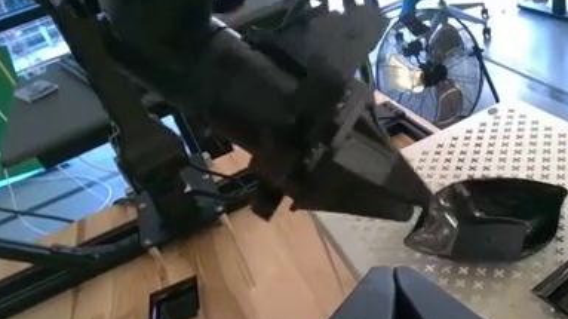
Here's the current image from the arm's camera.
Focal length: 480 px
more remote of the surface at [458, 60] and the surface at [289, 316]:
The surface at [458, 60]
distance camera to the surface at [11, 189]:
3.324 m
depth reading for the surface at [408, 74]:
2.237 m
